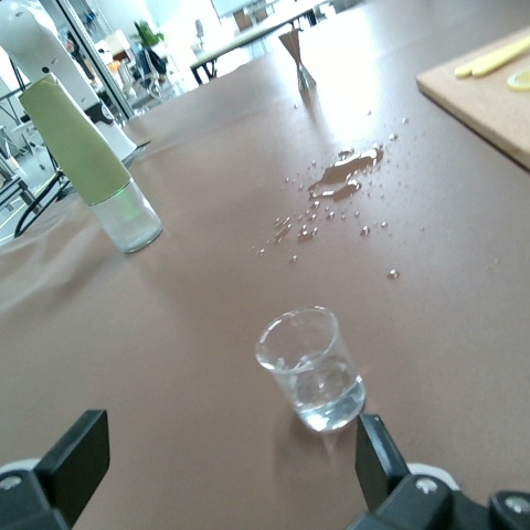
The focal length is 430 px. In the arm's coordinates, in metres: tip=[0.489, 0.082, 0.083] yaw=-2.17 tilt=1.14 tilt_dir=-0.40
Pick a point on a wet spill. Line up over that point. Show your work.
Wet spill: pixel (345, 171)
Spot straight below the gripper: (319, 529)
Offset right in the picture ~ 0.086 m
Offset up in the picture ~ 0.390 m
Picture right, in the arm's axes = (cos(yaw), sin(yaw)) = (cos(-2.17), sin(-2.17)) = (-0.564, -0.826)
Picture up, in the arm's axes = (-sin(yaw), cos(yaw)) = (0.826, -0.564)
Move = offset right * picture right + offset up * picture up = 0.086 * (-0.564, -0.826) + 0.390 * (0.826, -0.564) = (0.274, -0.291) m
Goal = tip + move = (0.489, 0.082) + (0.274, -0.291) = (0.763, -0.209) m
Distance to move = sqrt(0.274**2 + (-0.291)**2) = 0.400 m
Already lined up (within 0.02 m)? 0.400 >= 0.02, so no
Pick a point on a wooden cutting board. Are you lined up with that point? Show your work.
Wooden cutting board: pixel (506, 110)
Spot straight below the gripper: (319, 529)
Offset right in the picture ~ 0.252 m
Offset up in the picture ~ 0.332 m
Picture right, in the arm's axes = (cos(yaw), sin(yaw)) = (cos(-2.17), sin(-2.17)) = (-0.564, -0.826)
Picture up, in the arm's axes = (-sin(yaw), cos(yaw)) = (0.826, -0.564)
Move = offset right * picture right + offset up * picture up = 0.252 * (-0.564, -0.826) + 0.332 * (0.826, -0.564) = (0.132, -0.395) m
Goal = tip + move = (0.489, 0.082) + (0.132, -0.395) = (0.621, -0.313) m
Distance to move = sqrt(0.132**2 + (-0.395)**2) = 0.416 m
Lined up (within 0.02 m)? 0.416 >= 0.02, so no
